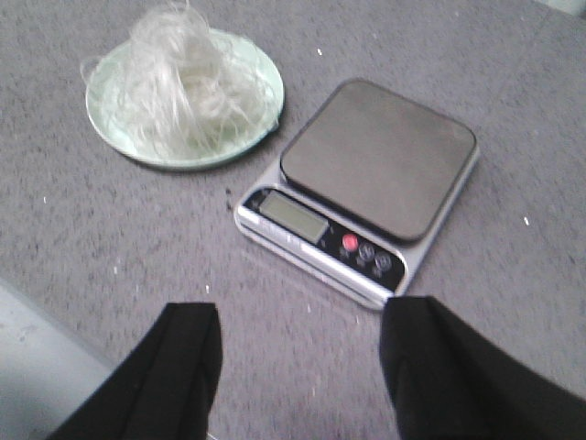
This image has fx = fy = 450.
please estimate depth for point 37,226
Report lengths in centimeters. No need to be exact. Leave out the unit.
37
camera to point 496,196 distance pls
Report lengths in centimeters. No need to be exact. Leave out the unit.
42
What's the camera's distance to point 549,119? Report lengths in centimeters. No need to be exact. Leave out the unit.
48
